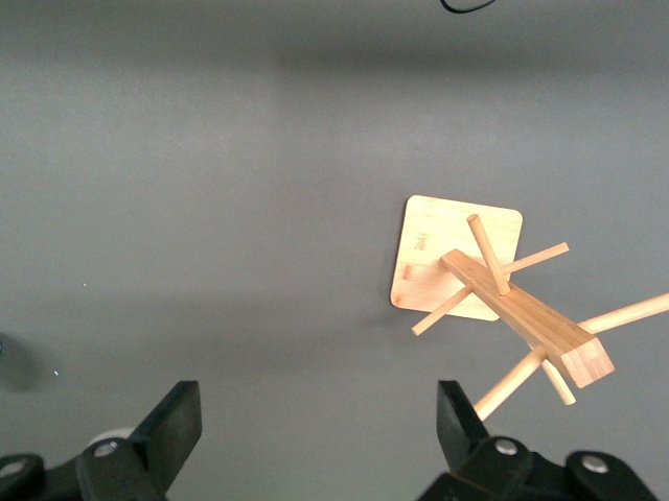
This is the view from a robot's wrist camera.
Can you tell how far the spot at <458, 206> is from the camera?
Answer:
Close to 21.8 in.
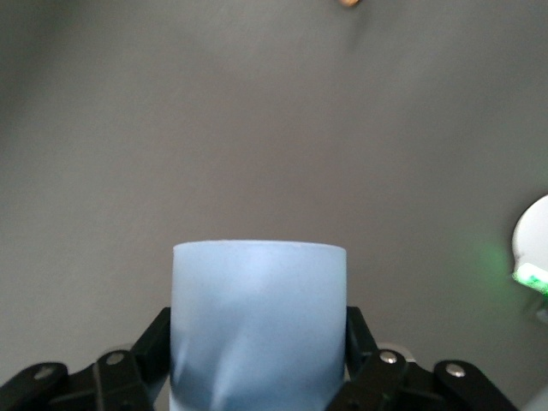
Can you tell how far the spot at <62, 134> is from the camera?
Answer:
Close to 19.4 in.
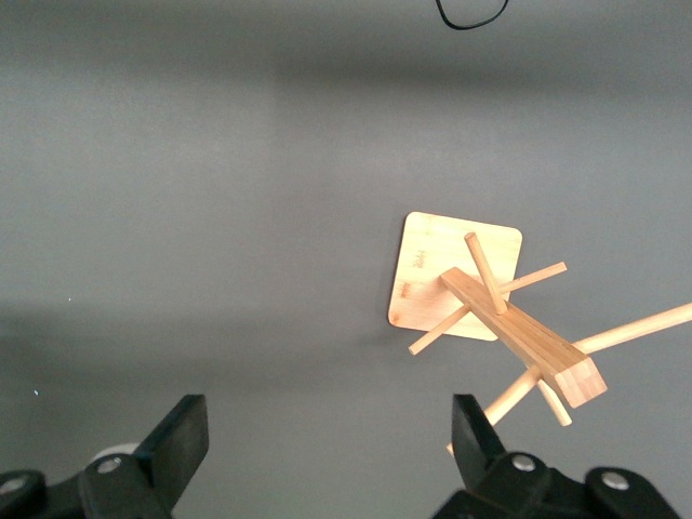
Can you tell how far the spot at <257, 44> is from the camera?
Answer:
Close to 21.3 in.
